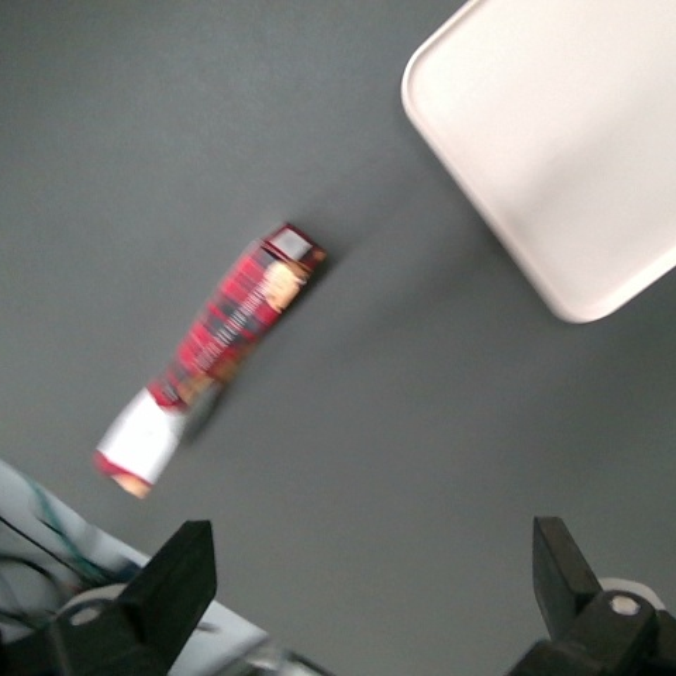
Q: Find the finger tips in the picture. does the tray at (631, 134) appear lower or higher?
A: higher
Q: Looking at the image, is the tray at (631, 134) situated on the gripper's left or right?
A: right
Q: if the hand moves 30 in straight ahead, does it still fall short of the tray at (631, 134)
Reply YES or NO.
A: NO
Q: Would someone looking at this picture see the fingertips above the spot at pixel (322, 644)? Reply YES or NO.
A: YES
